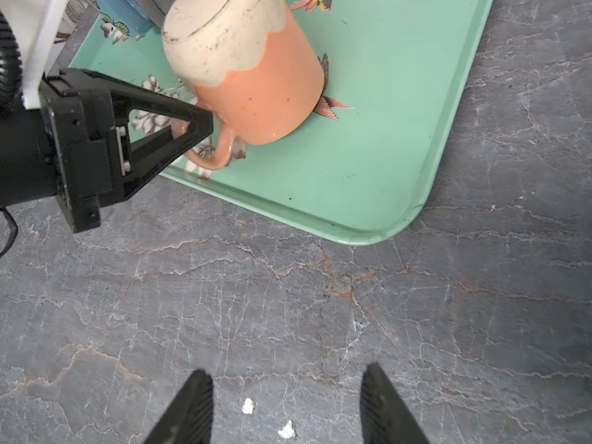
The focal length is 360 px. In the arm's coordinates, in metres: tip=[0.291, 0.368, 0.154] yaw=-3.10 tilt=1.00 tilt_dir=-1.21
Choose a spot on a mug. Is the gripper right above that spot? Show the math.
Mug: at (247, 62)
Going straight down, the gripper lands at: (384, 381)
Gap right in the picture: about -0.045 m
Gap up in the picture: about 0.168 m
Picture right, in the arm's axes = (cos(yaw), sin(yaw)) = (cos(-3.10), sin(-3.10)) = (-0.999, -0.042)
Picture up, in the arm's axes = (-sin(yaw), cos(yaw)) = (0.042, -0.999)
Move = gap right * picture right + gap up * picture up = -0.045 * (-0.999, -0.042) + 0.168 * (0.042, -0.999) = (0.052, -0.166) m
Goal = tip + move = (0.291, 0.368) + (0.052, -0.166) = (0.343, 0.202) m
Distance to move = sqrt(0.052^2 + (-0.166)^2) = 0.174 m
Lined up (within 0.02 m)? 0.174 >= 0.02, so no
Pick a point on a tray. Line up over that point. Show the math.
Tray: at (396, 111)
Going straight down, the gripper lands at: (384, 381)
Gap right in the picture: about 0.032 m
Gap up in the picture: about 0.163 m
Picture right, in the arm's axes = (cos(yaw), sin(yaw)) = (cos(-3.10), sin(-3.10)) = (-0.999, -0.042)
Picture up, in the arm's axes = (-sin(yaw), cos(yaw)) = (0.042, -0.999)
Move = gap right * picture right + gap up * picture up = 0.032 * (-0.999, -0.042) + 0.163 * (0.042, -0.999) = (-0.025, -0.164) m
Goal = tip + move = (0.291, 0.368) + (-0.025, -0.164) = (0.266, 0.204) m
Distance to move = sqrt((-0.025)^2 + (-0.164)^2) = 0.166 m
Lined up before moving (within 0.02 m)? 0.166 >= 0.02, so no
